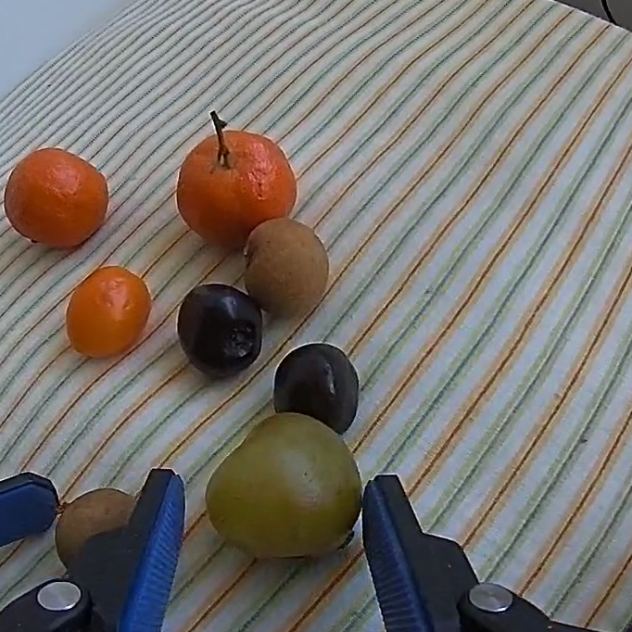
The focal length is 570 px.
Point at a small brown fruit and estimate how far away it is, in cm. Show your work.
Position in the image: (286, 275)
Edges: (286, 219), (286, 316)
Span in pixels = 316 − 219 = 97 px
True span ≈ 2.7 cm
Distance from the camera = focal length × true span / span in pixels = 570 × 2.7 / 97 = 15.9 cm
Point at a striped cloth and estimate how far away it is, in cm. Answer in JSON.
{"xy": [605, 279], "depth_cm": 14.3}
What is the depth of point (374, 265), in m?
0.164
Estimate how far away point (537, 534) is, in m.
0.118
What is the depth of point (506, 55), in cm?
19.5
